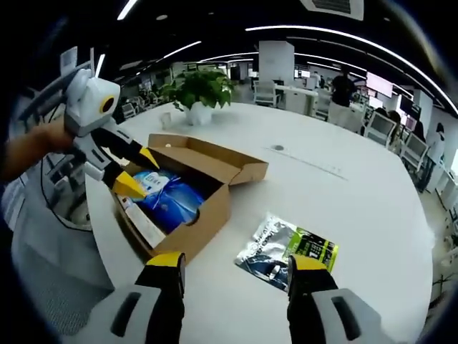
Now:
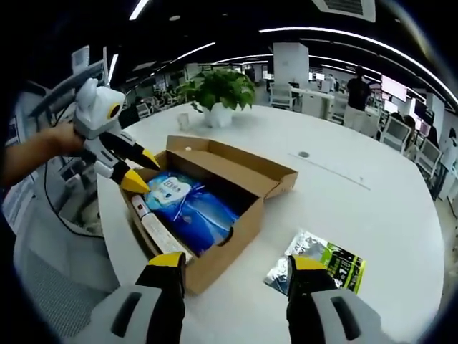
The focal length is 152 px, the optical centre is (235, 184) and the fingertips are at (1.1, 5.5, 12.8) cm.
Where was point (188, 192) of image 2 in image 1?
[166, 184]
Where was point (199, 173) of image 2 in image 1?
[176, 166]
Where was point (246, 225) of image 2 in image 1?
[214, 209]
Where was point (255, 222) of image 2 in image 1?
[223, 207]
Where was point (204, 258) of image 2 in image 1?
[173, 235]
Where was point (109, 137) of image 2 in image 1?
[103, 134]
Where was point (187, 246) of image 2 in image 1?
[163, 229]
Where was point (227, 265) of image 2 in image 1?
[200, 248]
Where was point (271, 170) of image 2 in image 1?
[239, 160]
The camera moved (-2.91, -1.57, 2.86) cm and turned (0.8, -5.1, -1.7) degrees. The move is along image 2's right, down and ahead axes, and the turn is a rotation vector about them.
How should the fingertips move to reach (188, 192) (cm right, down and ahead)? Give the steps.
In image 1: (166, 184)
Lens distortion: small
Without the rotation = (166, 184) rotated by (-0.8, 5.1, 1.7) degrees = (182, 184)
Parallax in y = 184 − 192 = -8 px, too small to triangulate
Depth by eye ≈ 27.4 cm
Right of the camera ≈ -8.7 cm
Down from the camera ≈ 1.5 cm
Offset = (right, down, depth) − fingertips = (-8.7, 1.5, 27.4) − (1.1, 5.5, 12.8) = (-9.8, -4.0, 14.6) cm
Would the fingertips close on that exact spot? no
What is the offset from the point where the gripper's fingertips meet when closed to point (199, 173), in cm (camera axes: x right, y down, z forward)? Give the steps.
In image 1: (176, 166)
Lens distortion: small
Without the rotation = (176, 166) rotated by (-0.8, 5.1, 1.7) degrees = (192, 167)
Parallax in x = 192 − 199 = -7 px, too small to triangulate
Depth by eye ≈ 29.1 cm
Right of the camera ≈ -7.1 cm
Down from the camera ≈ -2.2 cm
Offset = (right, down, depth) − fingertips = (-7.1, -2.2, 29.1) − (1.1, 5.5, 12.8) = (-8.2, -7.7, 16.3) cm
Would the fingertips close on that exact spot? no
